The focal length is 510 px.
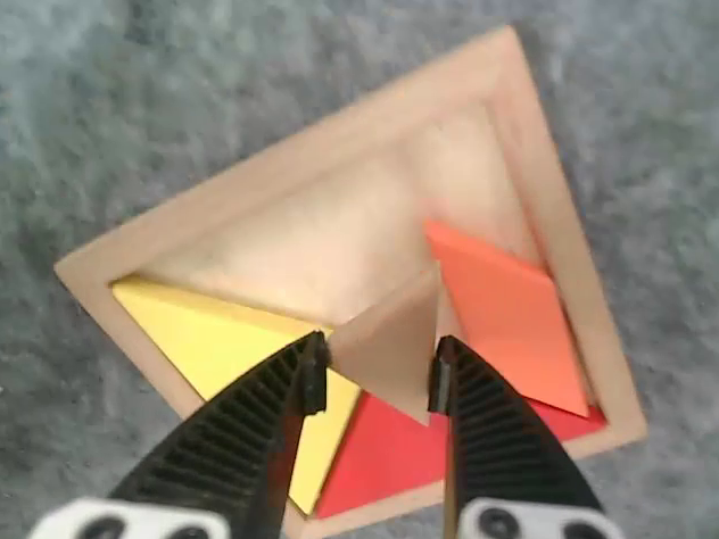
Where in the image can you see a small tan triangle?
(387, 343)

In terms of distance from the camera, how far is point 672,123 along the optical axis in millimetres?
118

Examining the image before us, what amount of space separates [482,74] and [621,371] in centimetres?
8.9

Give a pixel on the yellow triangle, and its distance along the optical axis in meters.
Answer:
(222, 339), 0.137 meters

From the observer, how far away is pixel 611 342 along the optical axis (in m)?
0.135

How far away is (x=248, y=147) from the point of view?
4.83 inches

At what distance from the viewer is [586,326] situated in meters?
0.133

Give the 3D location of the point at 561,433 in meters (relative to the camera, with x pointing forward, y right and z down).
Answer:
(0.150, 0.059, 0.048)

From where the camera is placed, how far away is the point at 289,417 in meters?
0.098

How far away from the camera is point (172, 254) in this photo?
133mm

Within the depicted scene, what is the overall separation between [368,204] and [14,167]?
8.7 cm

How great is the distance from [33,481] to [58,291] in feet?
0.267

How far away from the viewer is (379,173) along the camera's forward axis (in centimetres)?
12.3

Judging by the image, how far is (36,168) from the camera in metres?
0.127

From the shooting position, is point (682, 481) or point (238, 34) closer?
point (238, 34)

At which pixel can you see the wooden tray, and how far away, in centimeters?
[295, 167], 11.7 centimeters

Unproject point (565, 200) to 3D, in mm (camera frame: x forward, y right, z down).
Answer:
(116, 47, -16)

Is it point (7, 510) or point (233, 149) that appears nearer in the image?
point (233, 149)

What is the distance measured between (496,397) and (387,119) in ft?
0.205

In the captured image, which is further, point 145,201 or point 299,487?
point 299,487
